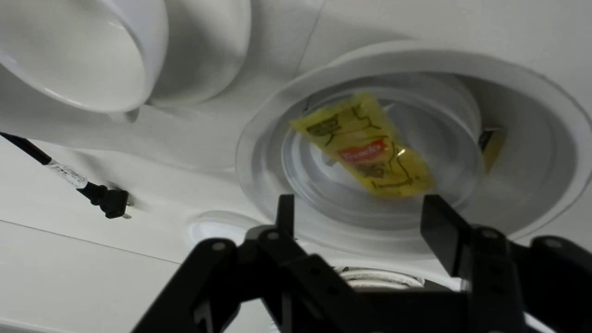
- How long would a straight line from the round translucent container at [443, 157] to the black plug at [114, 202] be?
- 27.2 cm
- What distance separates point [207, 51] from the camera?
- 16.1 cm
- Tell me: the black plug at [114, 202] or the round translucent container at [443, 157], which is nearer the camera?
- the round translucent container
- Compute the depth of point [403, 314] in camera coordinates.
- 8.7 cm
- Let me know the depth of the white bowl at [523, 74].
- 11.2 cm
